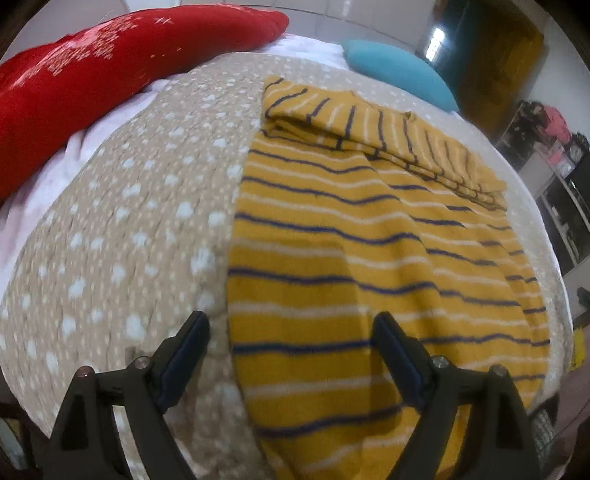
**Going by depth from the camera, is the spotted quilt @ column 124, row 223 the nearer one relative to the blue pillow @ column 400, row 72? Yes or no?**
yes

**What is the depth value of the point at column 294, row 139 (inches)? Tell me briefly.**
The depth is 9.1 inches.

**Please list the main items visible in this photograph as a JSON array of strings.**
["striped cloth", "patterned bed cover", "red pillow", "blue rounded object", "black gripper jaws", "shelving unit"]

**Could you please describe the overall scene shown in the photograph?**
The photograph shows a bed viewed from above, with a striped yellow cloth laid over a beige cover patterned with pale spots. A red pillow and a rounded blue object rest near the edges of the bed, and a cluttered shelving unit stands to the right. Black gripper jaws extend into the view from the bottom.

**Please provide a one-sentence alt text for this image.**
A striped yellow cloth lies on a patterned bed cover, with black gripper jaws in the foreground.

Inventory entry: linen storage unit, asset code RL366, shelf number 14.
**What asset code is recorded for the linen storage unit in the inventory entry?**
The asset code recorded for the linen storage unit is RL366.

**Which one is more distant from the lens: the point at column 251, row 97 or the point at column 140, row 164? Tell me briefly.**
The farther one is the point at column 251, row 97.

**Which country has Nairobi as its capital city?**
Nairobi is the capital city of Kenya.

